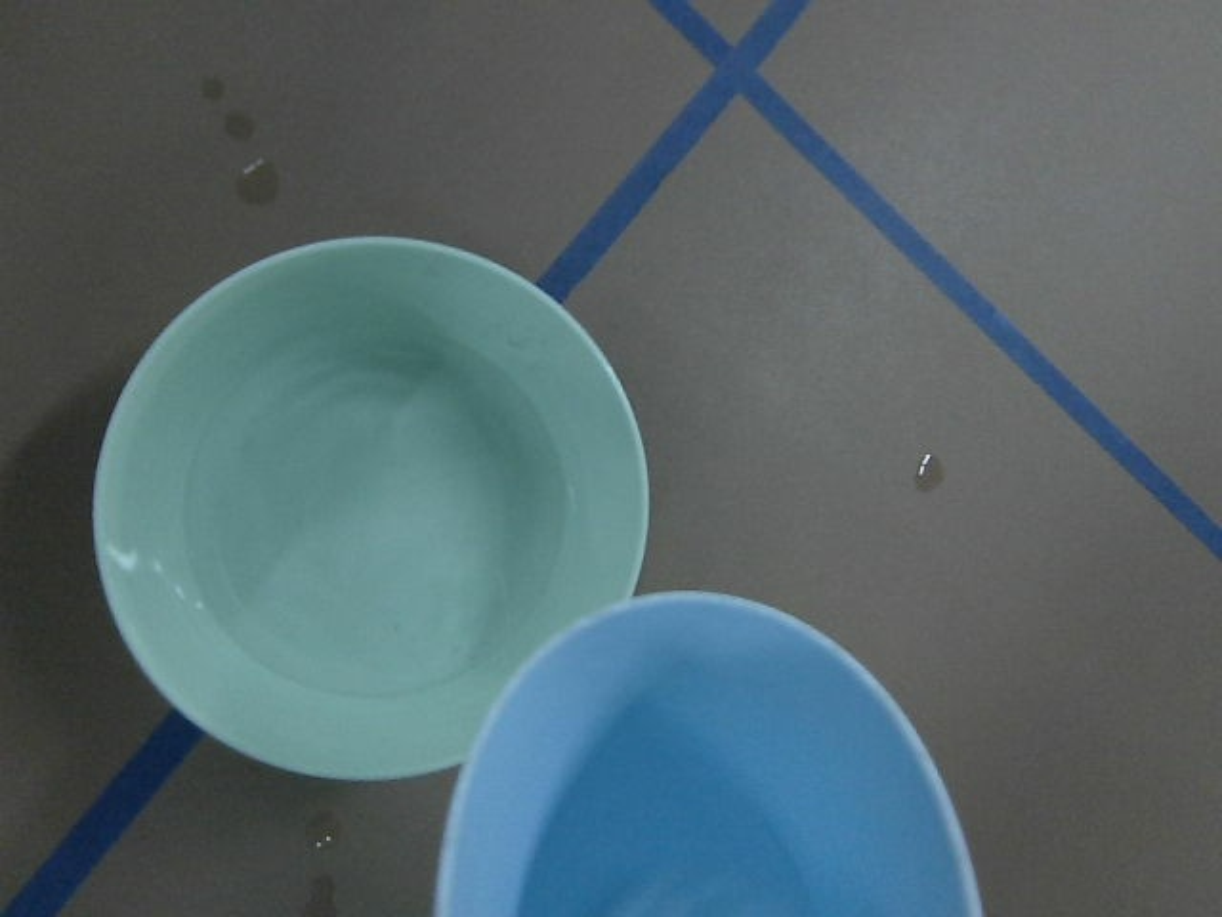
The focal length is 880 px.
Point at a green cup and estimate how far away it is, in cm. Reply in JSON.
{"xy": [371, 467], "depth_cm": 23.7}
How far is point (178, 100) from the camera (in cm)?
23.5
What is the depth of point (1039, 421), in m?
0.31
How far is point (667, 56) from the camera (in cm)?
27.9
